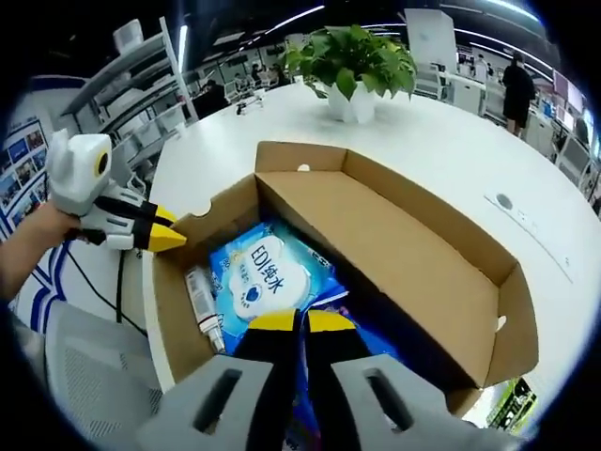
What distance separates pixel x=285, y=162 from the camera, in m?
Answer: Looks like 0.247 metres.
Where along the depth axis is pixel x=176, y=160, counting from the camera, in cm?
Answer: Roughly 66.4 centimetres.
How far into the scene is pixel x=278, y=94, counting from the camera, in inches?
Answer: Around 43.9 inches.
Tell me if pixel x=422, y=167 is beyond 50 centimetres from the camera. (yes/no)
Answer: No
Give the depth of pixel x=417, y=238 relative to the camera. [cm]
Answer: 17.9 centimetres from the camera.
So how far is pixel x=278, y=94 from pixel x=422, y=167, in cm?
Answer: I'd say 115.9 centimetres.
